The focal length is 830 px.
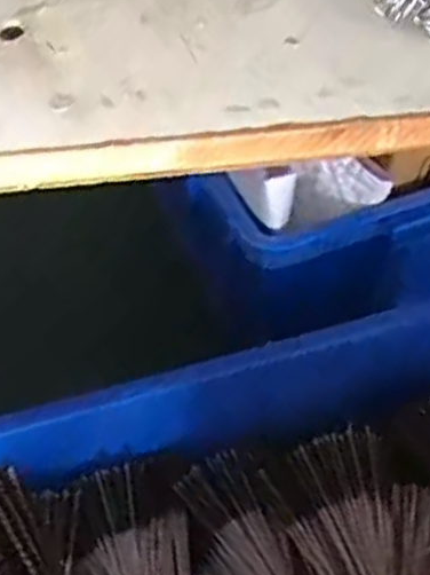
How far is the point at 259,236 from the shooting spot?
32.14 inches

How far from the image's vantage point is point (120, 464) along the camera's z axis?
0.709 metres

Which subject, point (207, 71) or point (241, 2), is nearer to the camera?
point (207, 71)

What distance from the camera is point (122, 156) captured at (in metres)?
0.244

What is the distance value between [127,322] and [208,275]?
0.316ft

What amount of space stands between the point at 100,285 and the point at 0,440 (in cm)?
21.0

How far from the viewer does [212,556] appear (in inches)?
27.30

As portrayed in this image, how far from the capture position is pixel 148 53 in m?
0.266

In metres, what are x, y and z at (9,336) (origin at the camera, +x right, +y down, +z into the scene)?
(-0.206, 0.048, 0.853)

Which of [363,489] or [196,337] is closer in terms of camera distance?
[363,489]

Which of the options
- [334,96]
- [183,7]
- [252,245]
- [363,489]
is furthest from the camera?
[252,245]

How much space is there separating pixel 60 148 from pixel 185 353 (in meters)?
0.615

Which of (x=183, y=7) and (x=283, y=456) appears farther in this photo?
(x=283, y=456)

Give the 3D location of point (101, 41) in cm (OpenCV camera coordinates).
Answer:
(-3.7, -8.0, 26.9)

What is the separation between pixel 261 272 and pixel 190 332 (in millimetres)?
94

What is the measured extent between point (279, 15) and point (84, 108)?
0.257 ft

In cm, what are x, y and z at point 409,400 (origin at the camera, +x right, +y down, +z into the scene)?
(16.8, 9.7, 71.1)

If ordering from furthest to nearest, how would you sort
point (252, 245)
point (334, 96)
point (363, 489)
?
point (252, 245) → point (363, 489) → point (334, 96)

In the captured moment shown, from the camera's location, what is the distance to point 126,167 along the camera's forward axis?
24.6cm

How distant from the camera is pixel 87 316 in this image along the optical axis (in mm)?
843

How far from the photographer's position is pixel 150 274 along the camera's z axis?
0.828 m

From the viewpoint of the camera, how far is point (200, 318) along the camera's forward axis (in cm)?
83.7

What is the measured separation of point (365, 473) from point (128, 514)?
199mm
